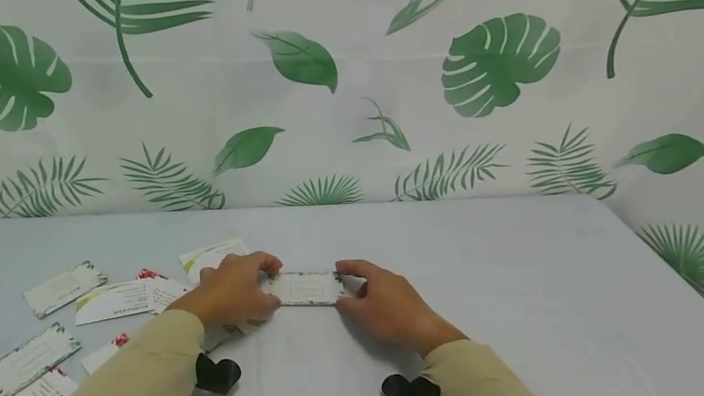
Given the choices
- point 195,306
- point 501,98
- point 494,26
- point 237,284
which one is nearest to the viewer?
point 195,306

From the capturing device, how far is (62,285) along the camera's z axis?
0.53m

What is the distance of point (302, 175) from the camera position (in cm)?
68.2

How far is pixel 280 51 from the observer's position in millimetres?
540

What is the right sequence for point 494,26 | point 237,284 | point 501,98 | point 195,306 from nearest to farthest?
point 195,306
point 237,284
point 494,26
point 501,98

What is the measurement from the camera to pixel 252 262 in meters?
0.52

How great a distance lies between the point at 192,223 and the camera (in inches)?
26.13

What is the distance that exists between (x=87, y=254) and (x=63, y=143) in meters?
0.17

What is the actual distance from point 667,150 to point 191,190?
0.65m

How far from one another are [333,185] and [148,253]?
0.29m

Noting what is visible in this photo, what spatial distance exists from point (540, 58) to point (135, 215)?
1.933ft

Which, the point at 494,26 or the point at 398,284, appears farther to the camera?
the point at 494,26

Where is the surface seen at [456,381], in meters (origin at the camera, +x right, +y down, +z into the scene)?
(0.083, 0.168, 0.421)

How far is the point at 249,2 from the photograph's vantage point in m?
0.50

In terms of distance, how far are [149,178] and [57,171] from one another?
0.13 meters

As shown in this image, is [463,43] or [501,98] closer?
[463,43]

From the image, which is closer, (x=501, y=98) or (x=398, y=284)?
(x=398, y=284)

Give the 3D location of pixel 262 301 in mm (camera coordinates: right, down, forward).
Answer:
(-98, 127, 519)

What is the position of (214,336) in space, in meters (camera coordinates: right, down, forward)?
(-0.149, 0.168, 0.506)

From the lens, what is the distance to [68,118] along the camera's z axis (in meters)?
0.56

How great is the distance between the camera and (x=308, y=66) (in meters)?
0.56

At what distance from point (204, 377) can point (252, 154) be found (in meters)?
0.33

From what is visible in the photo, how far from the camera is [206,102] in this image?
571 mm
